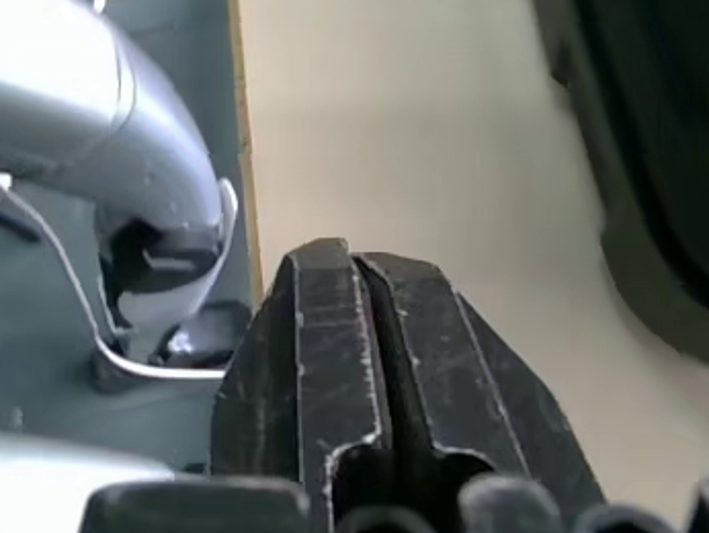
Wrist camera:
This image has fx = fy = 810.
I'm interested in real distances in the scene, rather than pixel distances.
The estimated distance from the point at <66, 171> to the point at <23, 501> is 0.205 m.
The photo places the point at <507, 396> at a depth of 0.069 m.
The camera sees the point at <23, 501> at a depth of 0.285 m.
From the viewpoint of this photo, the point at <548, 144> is 0.174 m away.
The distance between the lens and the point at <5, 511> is 0.278 m.
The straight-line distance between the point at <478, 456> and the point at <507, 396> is 0.008 m.
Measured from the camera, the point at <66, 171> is 0.433 m away.
